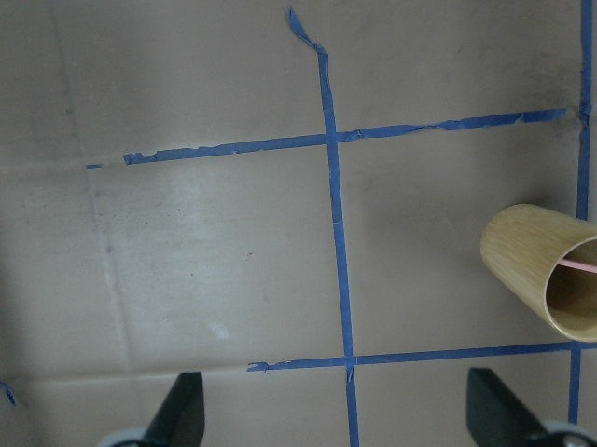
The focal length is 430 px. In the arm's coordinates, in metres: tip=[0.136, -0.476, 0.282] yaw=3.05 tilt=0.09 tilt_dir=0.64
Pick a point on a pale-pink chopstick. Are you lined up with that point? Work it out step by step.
Pale-pink chopstick: at (579, 264)
Where the gripper would land: (331, 237)
Error right in the picture ≈ 0.199 m
Error up in the picture ≈ -0.006 m
Picture right, in the arm's axes = (cos(yaw), sin(yaw)) = (cos(3.05), sin(3.05)) = (-0.996, 0.091)
Picture up, in the arm's axes = (-sin(yaw), cos(yaw)) = (-0.091, -0.996)
Move = error right × picture right + error up × picture up = 0.199 × (-0.996, 0.091) + (-0.006) × (-0.091, -0.996) = (-0.198, 0.024) m
New position = tip + move = (0.136, -0.476) + (-0.198, 0.024) = (-0.062, -0.452) m
Length of the move = √((-0.198)² + 0.024²) = 0.199 m
Lined up (within 0.02 m)? 0.199 ≥ 0.02, so no
